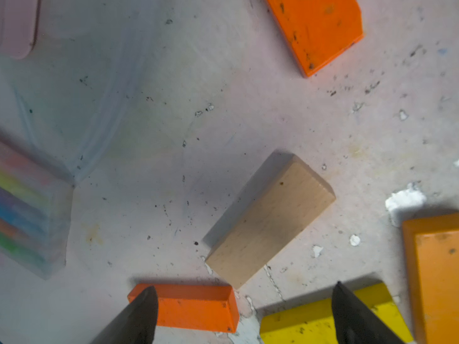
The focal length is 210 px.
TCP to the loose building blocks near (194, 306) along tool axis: 0.036 m
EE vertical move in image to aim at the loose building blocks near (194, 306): Down
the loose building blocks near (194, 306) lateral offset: Left 0.038 m
